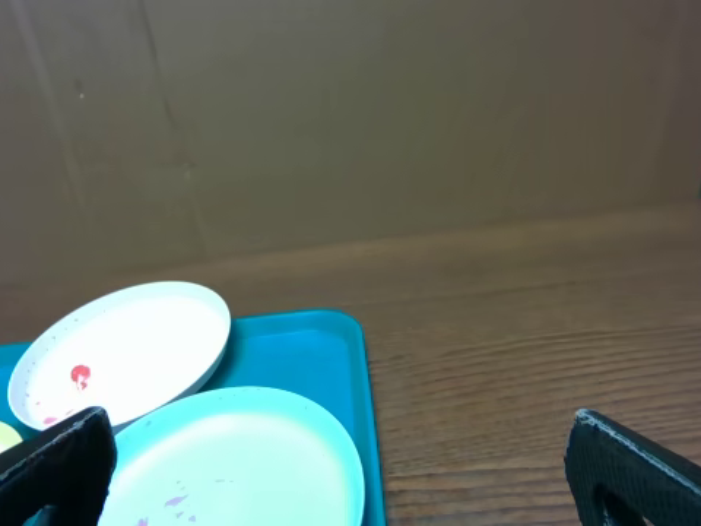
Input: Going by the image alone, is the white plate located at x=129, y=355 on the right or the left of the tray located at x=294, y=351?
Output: left
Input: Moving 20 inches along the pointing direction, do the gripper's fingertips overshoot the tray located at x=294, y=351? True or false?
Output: true
